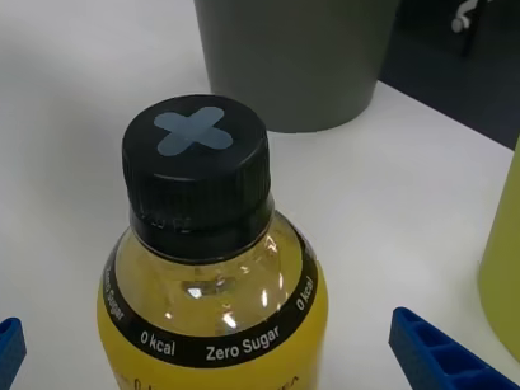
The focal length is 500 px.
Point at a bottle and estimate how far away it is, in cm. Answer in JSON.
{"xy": [214, 324], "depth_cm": 11.1}
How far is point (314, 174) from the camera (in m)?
0.396
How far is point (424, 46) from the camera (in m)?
2.010
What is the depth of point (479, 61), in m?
1.890
